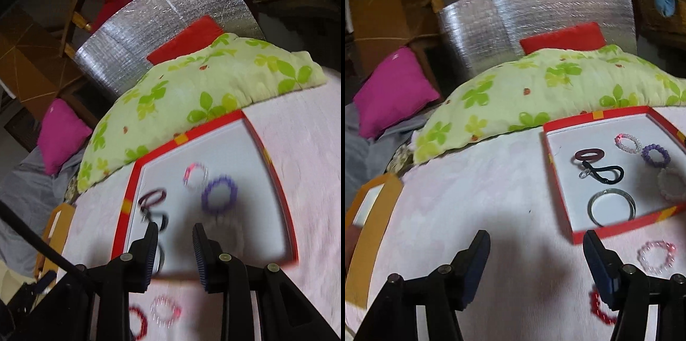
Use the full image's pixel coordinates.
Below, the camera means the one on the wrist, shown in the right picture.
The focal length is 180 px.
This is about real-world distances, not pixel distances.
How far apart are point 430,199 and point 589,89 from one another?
439 mm

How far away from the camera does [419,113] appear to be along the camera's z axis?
67.8 centimetres

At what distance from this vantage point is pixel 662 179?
211 millimetres

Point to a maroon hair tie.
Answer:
(589,155)

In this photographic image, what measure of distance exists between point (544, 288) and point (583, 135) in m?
0.290

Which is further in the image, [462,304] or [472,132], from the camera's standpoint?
[472,132]

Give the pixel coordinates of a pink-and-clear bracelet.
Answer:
(628, 142)

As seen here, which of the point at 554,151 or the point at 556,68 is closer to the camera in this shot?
the point at 554,151

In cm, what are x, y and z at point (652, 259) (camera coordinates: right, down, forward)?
(15.6, 10.1, 14.8)

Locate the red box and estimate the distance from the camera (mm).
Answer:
[640, 220], 167 mm

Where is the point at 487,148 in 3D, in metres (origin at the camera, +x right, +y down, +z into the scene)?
(-0.066, -0.052, 0.435)

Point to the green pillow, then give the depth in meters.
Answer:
(550, 86), 0.403 meters

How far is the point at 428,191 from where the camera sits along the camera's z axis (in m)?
0.386

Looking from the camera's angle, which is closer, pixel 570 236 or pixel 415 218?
pixel 570 236

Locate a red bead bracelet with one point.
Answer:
[598, 311]

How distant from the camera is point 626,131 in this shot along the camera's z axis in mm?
321

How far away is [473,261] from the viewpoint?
0.273 ft

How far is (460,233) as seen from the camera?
26.8 cm

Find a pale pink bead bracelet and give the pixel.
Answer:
(656, 258)

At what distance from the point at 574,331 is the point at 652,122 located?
0.425 metres

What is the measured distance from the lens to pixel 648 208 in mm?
193

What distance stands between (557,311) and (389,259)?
32.7 centimetres

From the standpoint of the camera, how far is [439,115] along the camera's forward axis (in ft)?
1.667
